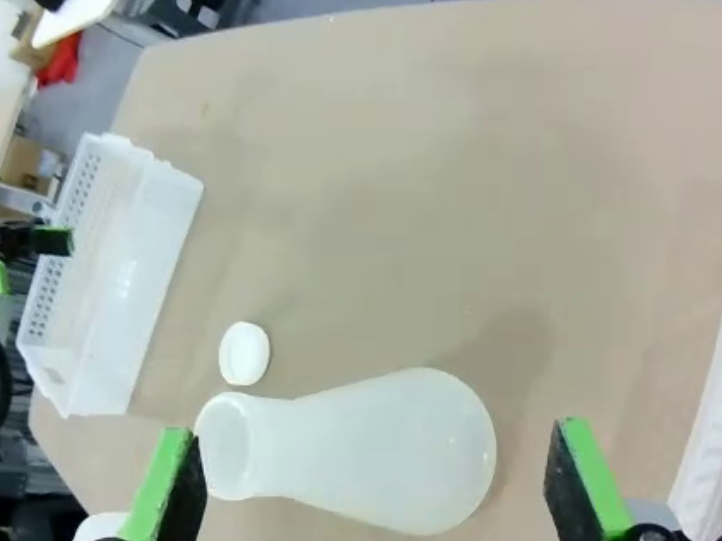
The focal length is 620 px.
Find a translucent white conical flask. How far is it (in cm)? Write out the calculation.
Location: (392, 452)
Edges: (339, 386), (356, 517)
Apparent size = sqrt((356 - 339)^2 + (517 - 386)^2) = 132 px
Real size: about 7.0 cm
Depth = focal length * real size / apparent size = 620 * 7.0 / 132 = 32.9 cm
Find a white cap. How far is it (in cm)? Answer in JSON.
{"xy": [243, 346], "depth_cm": 51.4}
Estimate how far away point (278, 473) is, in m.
0.257
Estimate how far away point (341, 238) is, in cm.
48.2
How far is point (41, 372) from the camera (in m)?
0.663
